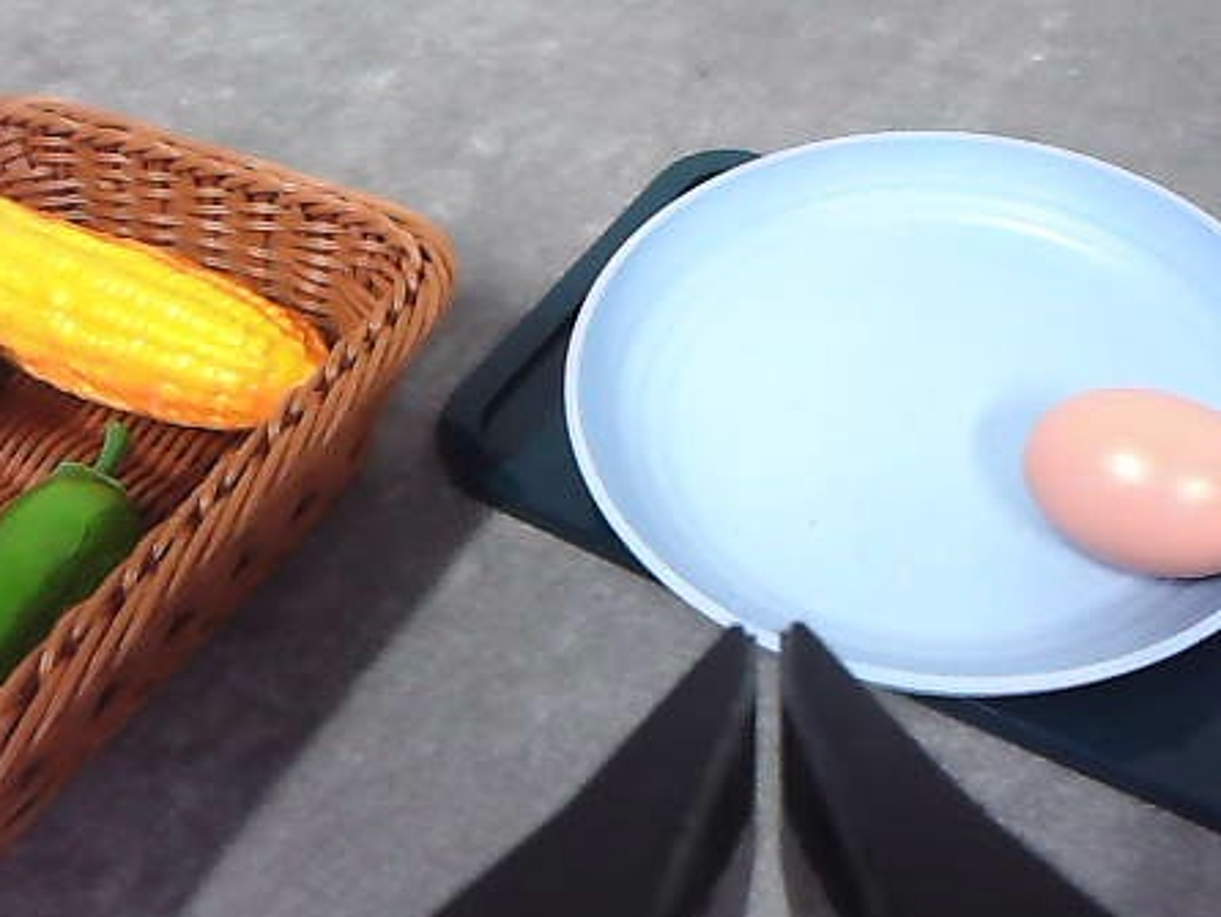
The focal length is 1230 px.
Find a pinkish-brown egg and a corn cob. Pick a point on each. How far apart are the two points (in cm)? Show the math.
Pinkish-brown egg: at (1151, 480), depth: about 28.2 cm
Corn cob: at (113, 310), depth: about 32.5 cm
Offset across the image: about 26.1 cm
Depth offset = 32.5 - 28.2 = 4.3 cm
Total distance = sqrt(offset across the image^2 + depth offset^2) = sqrt(26.1^2 + 4.3^2) = 26.5 cm
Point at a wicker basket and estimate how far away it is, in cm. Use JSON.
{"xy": [277, 258], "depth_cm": 35.6}
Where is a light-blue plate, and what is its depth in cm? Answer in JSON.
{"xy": [822, 370], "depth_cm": 35.6}
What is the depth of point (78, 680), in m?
0.241
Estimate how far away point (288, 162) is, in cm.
45.6
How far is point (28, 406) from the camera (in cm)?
35.6
